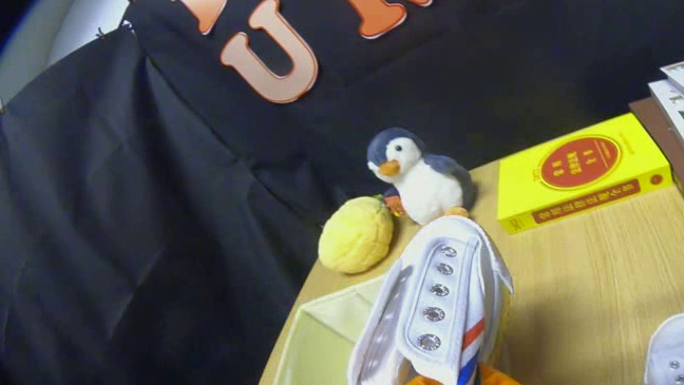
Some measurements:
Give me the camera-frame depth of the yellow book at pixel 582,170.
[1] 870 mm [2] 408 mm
[2]
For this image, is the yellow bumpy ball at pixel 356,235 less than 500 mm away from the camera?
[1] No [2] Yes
[1]
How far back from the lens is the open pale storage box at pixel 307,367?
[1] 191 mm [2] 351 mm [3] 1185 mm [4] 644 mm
[2]
